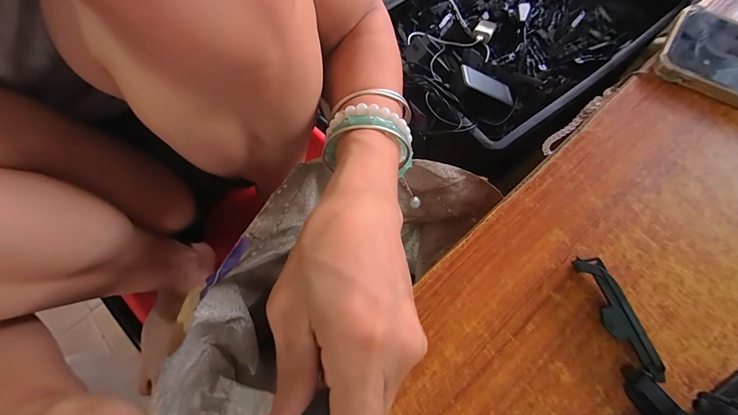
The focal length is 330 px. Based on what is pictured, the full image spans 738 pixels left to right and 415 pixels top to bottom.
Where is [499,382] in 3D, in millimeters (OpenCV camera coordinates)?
(79, 105, 200)

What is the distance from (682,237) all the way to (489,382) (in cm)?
17.0

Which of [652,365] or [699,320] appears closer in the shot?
[652,365]

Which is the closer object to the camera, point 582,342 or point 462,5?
point 582,342

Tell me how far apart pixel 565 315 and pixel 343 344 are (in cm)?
17.0

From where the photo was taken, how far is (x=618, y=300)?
201 mm

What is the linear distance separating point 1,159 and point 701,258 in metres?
0.403

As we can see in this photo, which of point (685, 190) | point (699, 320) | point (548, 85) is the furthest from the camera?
point (548, 85)

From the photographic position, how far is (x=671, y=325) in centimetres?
21.0

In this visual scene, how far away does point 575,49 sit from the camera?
71.8 centimetres

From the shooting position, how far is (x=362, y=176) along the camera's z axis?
173mm

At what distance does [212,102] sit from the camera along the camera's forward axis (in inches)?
6.44

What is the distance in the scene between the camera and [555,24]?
29.98 inches

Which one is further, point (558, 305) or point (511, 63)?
point (511, 63)

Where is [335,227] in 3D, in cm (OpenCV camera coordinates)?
(-1.5, 0.9, 14.5)

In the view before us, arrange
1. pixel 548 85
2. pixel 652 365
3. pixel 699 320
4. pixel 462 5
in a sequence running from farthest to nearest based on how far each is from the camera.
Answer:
pixel 462 5 → pixel 548 85 → pixel 699 320 → pixel 652 365

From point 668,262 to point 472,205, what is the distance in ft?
0.470

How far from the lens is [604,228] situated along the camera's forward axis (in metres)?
0.233

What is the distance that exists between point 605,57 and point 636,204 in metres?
0.627

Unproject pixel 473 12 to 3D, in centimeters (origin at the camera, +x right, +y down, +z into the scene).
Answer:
(24.5, -45.9, 78.0)

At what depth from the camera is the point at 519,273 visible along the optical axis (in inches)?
8.78

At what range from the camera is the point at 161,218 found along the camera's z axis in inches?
12.35

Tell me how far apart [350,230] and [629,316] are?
18.1 cm
